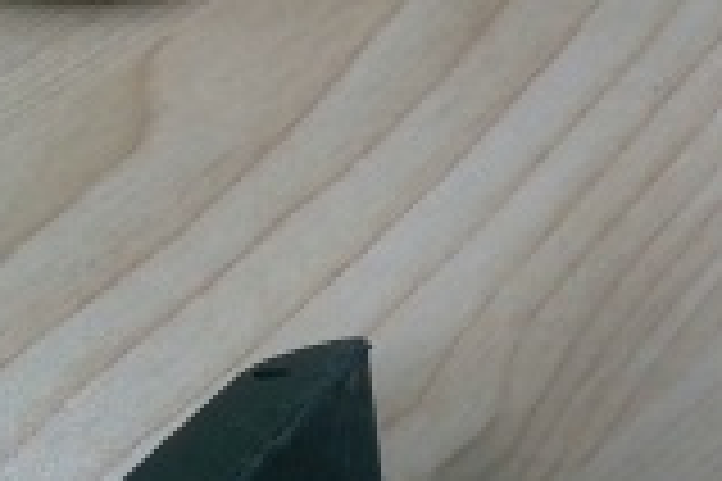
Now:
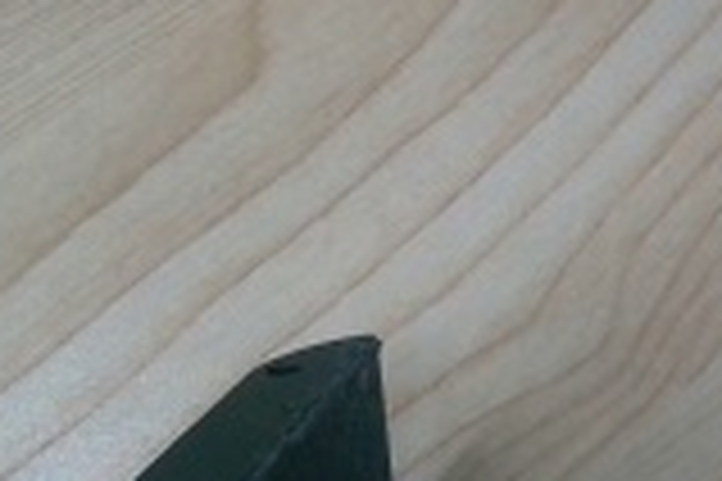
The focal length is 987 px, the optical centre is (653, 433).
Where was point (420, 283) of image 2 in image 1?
hidden
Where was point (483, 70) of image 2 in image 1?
[378, 132]
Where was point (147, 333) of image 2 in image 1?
[13, 420]
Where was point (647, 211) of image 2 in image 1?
[541, 283]
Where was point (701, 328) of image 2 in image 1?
[592, 411]
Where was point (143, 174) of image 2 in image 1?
[18, 247]
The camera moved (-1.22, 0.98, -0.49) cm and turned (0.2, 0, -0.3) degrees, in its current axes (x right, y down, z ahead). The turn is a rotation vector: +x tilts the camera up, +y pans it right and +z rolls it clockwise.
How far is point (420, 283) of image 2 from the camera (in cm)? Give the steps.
In image 1: hidden, so can't triangulate
Depth by eye ≈ 11.5 cm
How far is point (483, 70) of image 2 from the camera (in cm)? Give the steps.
In image 1: (378, 132)
Lens distortion: small
Corrected for the turn = (378, 132) rotated by (-0.2, 0, 0.3) degrees = (380, 134)
Disparity in x = 380 - 483 = -103 px
Pixels from centre = 380 - 653 = -273 px
Depth = (focal length · move right - pixels from centre · move ahead) / disparity = (987 · (-1.22) - (-273) · (-0.49)) / (-103) = (-1204.14 - 133.77) / (-103) = -1337.91 / (-103) = 13.0 cm
